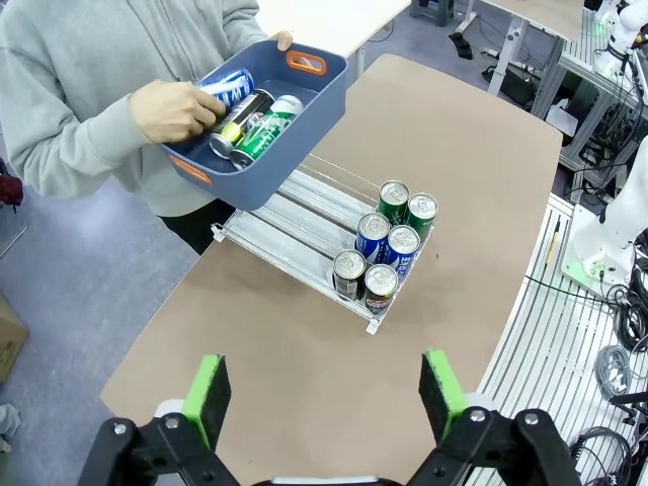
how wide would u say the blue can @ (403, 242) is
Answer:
The blue can @ (403, 242): about 4.5 cm.
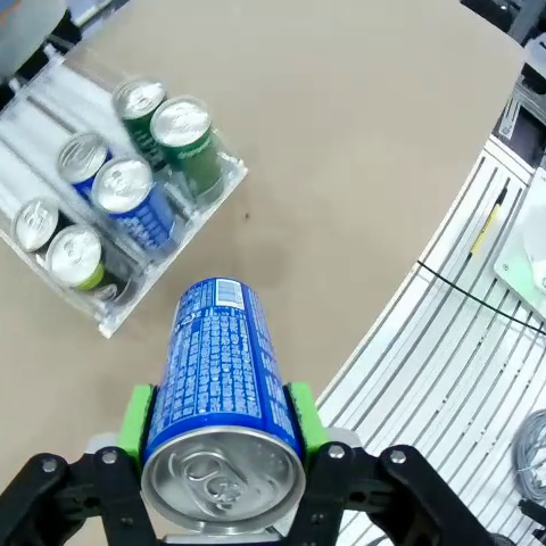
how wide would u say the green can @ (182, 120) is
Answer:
The green can @ (182, 120): about 4.8 cm.
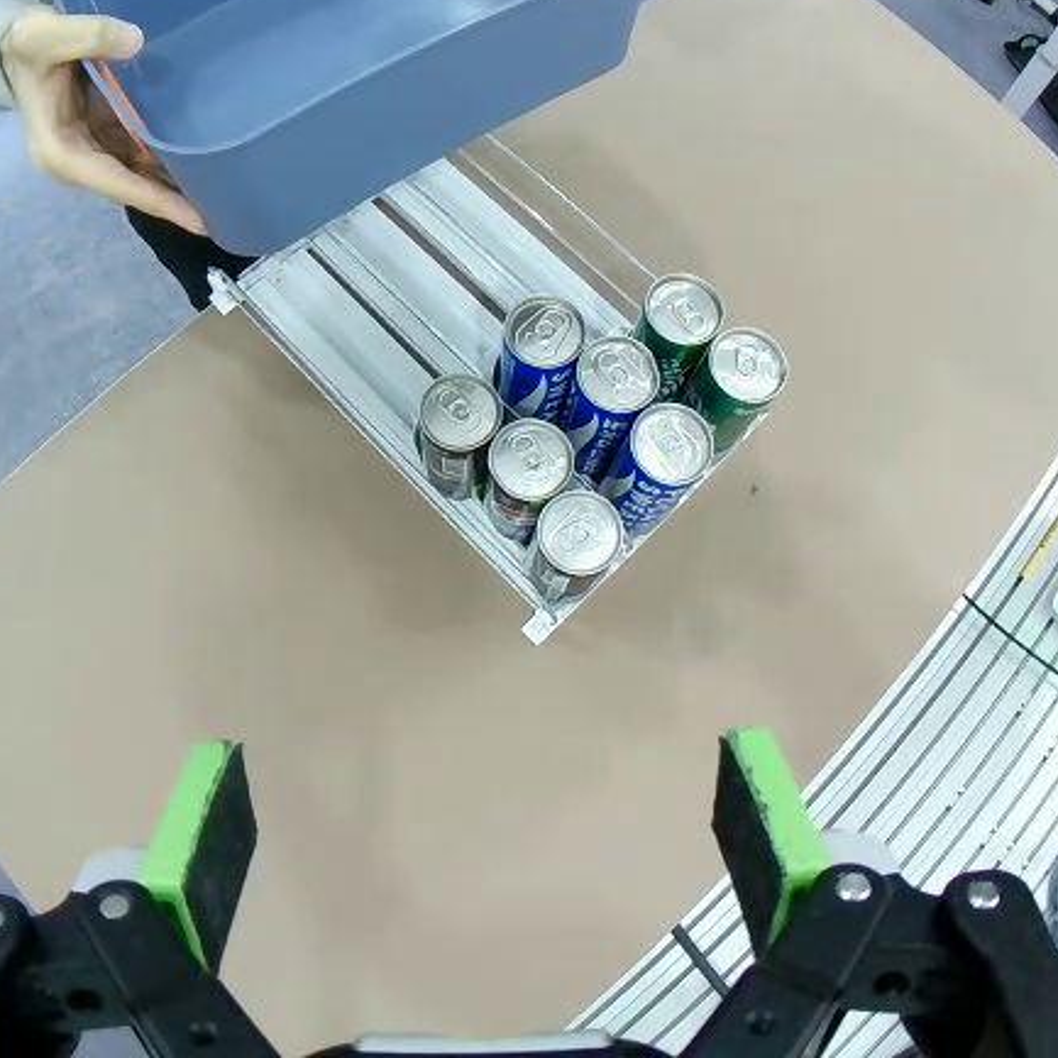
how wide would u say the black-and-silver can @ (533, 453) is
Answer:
The black-and-silver can @ (533, 453): about 4.7 cm.
